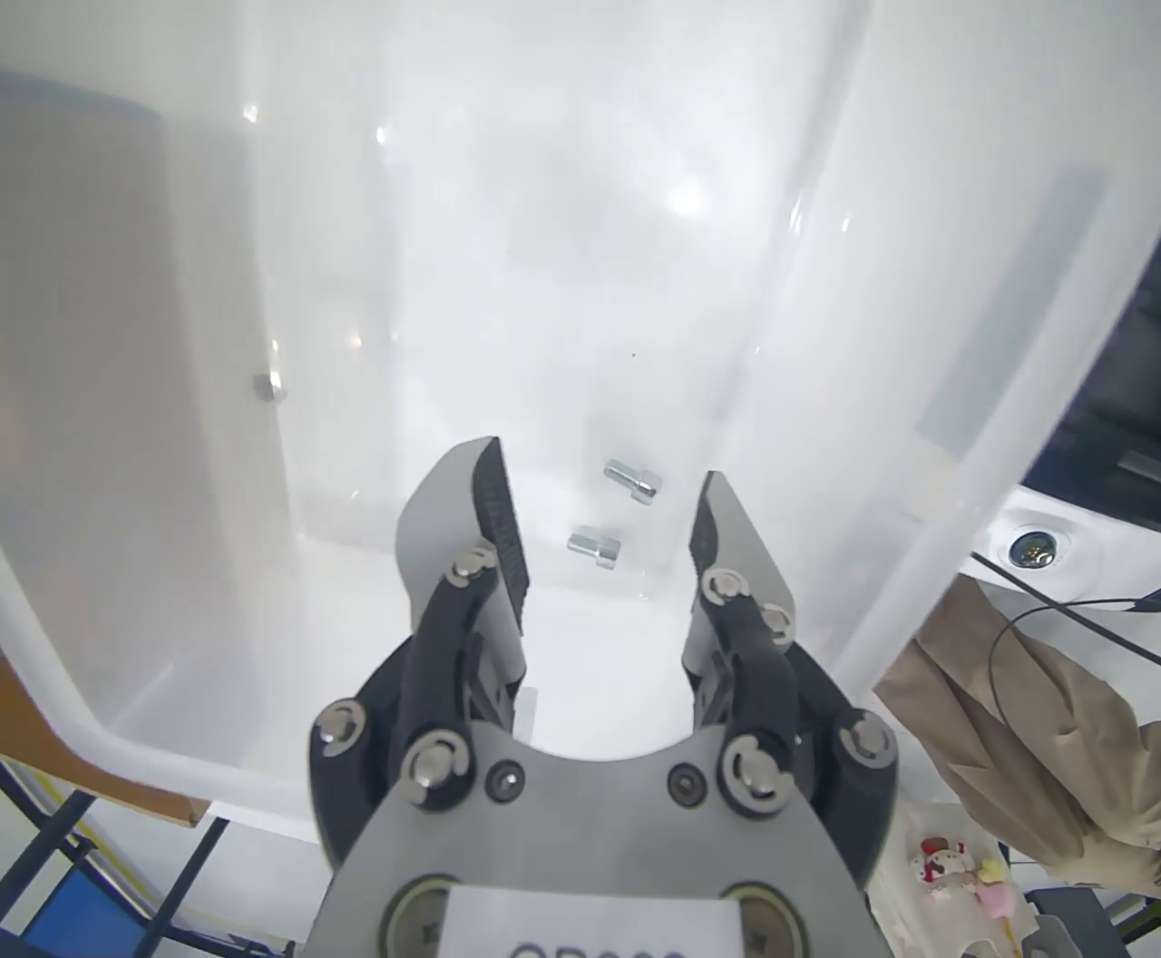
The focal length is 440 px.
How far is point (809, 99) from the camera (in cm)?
12.0
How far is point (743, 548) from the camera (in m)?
0.10
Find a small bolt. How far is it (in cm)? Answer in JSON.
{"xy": [647, 483], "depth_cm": 19.3}
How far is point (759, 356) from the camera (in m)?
0.16
